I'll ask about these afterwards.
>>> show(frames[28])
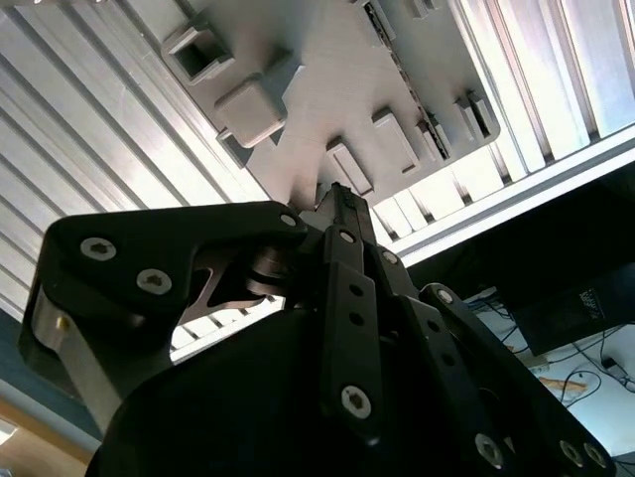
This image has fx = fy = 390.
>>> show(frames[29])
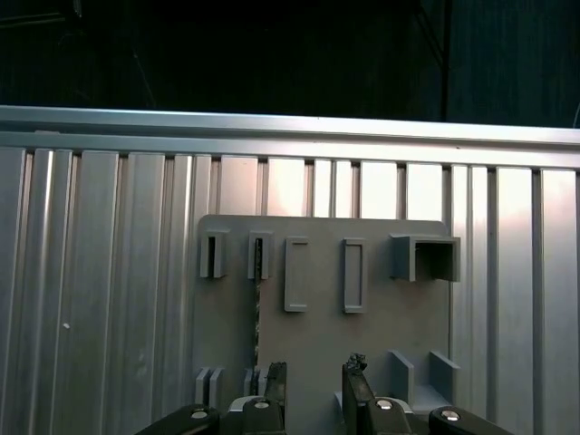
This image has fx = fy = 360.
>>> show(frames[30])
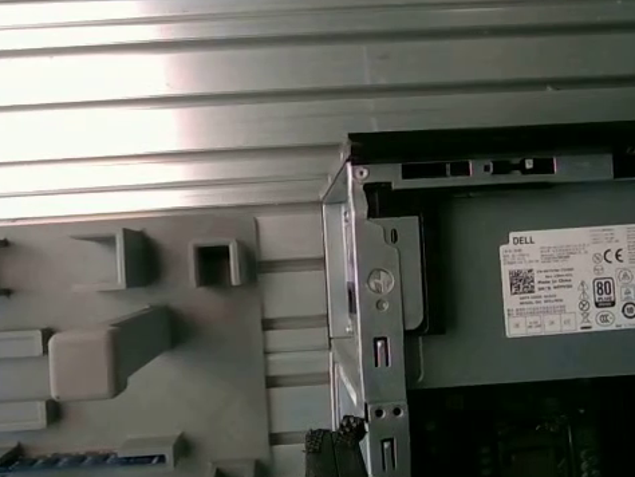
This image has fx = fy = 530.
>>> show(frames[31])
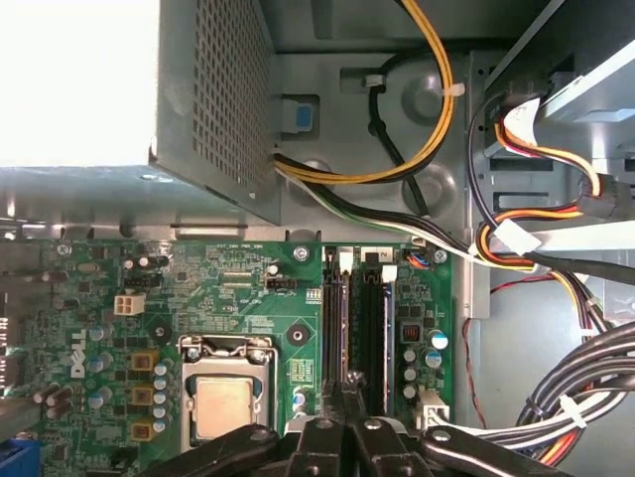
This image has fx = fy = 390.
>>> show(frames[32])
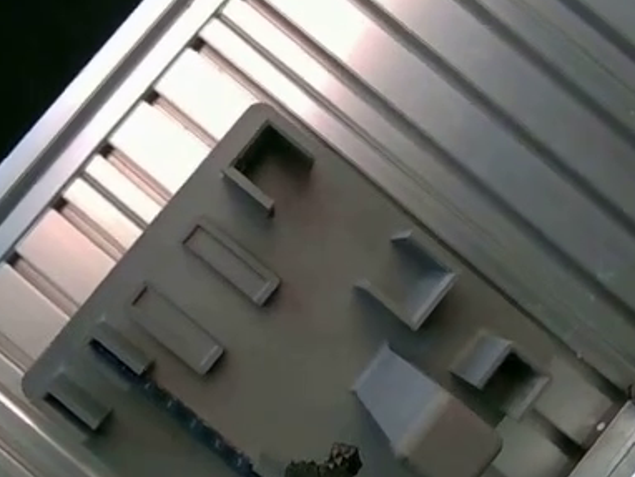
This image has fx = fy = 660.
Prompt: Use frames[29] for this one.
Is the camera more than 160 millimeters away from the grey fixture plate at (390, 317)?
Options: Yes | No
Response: Yes

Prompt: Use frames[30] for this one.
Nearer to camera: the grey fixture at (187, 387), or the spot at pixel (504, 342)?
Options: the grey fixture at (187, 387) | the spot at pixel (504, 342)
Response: the spot at pixel (504, 342)

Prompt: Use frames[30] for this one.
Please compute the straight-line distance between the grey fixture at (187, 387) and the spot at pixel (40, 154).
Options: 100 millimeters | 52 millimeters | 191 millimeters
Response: 191 millimeters

